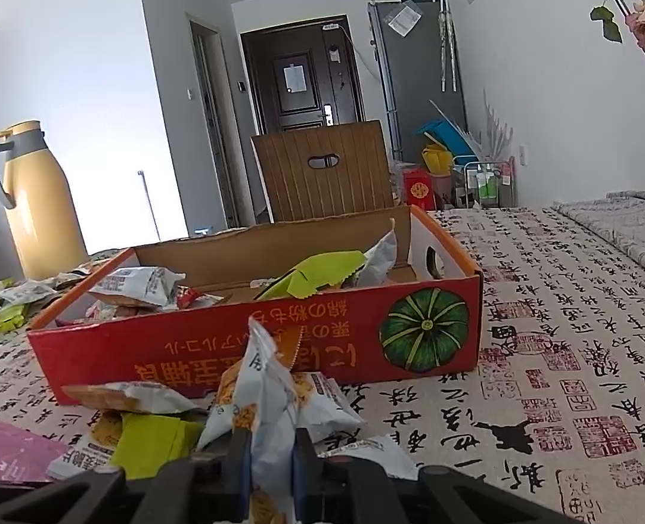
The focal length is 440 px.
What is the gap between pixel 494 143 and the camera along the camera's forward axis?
7.350 feet

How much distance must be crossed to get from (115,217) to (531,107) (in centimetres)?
265.2

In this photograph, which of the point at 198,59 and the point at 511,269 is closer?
the point at 511,269

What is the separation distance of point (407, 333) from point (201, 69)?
12.705ft

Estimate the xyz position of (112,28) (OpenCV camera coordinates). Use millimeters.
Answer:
(-1337, -1656, 2474)

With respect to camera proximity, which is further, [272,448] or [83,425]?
[83,425]

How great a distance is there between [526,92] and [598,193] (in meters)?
0.689

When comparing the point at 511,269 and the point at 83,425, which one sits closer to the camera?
the point at 83,425

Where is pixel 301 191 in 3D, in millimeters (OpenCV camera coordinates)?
(-59, -205, 1283)

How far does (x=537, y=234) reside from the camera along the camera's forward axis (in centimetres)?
57.2

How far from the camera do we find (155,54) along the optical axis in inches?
102.98

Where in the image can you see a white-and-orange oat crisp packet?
[263, 381]

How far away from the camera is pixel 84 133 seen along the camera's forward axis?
8.914 feet

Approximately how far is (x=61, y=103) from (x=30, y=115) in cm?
31.4

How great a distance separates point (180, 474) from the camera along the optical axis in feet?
0.255

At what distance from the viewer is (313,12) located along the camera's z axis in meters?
4.248

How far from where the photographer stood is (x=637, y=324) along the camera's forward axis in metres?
0.306

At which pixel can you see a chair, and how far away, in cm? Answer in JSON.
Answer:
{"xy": [323, 172], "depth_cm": 129.0}

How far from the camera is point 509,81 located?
1.781 metres
